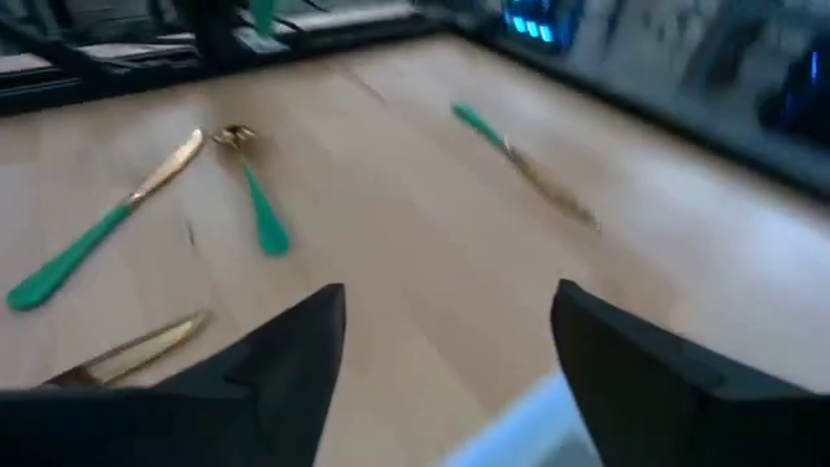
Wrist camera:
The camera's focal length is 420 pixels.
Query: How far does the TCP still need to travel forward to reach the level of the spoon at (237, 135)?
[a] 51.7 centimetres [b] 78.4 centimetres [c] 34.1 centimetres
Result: [c]
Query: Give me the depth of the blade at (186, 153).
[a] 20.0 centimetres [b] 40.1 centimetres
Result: [b]
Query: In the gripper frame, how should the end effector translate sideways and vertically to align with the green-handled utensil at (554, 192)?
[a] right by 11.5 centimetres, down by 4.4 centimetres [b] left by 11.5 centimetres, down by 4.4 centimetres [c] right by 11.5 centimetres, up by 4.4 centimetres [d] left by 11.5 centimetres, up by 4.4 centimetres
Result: [a]
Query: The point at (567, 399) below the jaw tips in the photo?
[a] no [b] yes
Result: [b]
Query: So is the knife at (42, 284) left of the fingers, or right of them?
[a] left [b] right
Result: [a]
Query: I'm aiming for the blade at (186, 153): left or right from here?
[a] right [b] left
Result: [b]
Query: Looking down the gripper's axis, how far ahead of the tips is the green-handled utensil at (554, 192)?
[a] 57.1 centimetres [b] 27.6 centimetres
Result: [b]
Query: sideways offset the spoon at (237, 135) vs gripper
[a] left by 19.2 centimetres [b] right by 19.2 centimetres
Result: [a]
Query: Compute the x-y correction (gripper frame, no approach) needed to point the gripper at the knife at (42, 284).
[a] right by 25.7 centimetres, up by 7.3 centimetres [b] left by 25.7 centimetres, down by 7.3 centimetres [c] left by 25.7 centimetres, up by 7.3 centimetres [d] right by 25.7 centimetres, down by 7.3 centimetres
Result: [b]
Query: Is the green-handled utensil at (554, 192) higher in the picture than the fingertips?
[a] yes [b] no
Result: [a]
